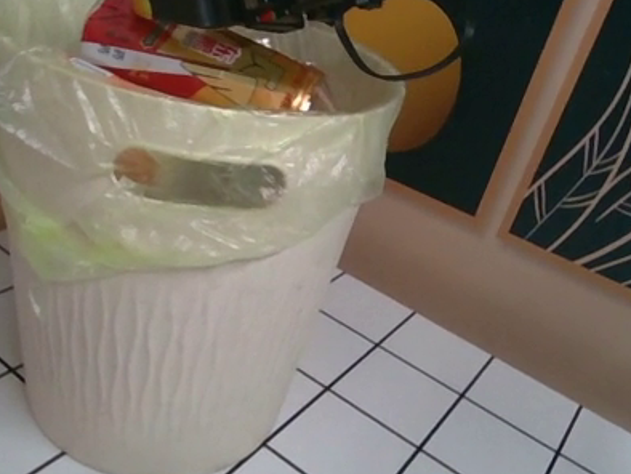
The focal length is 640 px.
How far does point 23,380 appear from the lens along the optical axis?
0.509 meters

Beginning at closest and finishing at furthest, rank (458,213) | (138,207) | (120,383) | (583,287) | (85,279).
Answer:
(138,207) → (85,279) → (120,383) → (583,287) → (458,213)

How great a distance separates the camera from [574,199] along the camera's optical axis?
685 mm

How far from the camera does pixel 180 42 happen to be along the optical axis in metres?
0.368

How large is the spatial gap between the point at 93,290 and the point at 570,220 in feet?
1.722

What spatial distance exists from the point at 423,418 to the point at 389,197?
0.990ft

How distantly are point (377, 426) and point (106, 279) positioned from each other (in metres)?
0.319

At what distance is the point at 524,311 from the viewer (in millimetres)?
745

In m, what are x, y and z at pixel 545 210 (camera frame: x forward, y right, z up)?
(0.704, 0.247, 0.028)

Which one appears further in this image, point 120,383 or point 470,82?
point 470,82

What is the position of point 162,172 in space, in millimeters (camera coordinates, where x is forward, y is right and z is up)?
(310, -75, 32)

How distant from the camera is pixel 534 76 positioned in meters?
0.673

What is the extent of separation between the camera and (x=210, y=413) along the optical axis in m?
0.417

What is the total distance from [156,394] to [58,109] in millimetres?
192

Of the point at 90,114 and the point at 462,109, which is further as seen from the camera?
the point at 462,109

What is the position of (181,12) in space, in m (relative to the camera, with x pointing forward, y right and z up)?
(0.330, -0.069, 0.115)

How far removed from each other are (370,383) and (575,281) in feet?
0.864

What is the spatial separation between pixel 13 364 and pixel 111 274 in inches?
9.93

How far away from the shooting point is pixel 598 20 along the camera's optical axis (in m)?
0.628

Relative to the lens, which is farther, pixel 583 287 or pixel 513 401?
pixel 583 287

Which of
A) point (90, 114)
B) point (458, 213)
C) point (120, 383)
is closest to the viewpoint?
point (90, 114)

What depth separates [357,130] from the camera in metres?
0.344

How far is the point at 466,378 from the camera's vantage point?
659mm
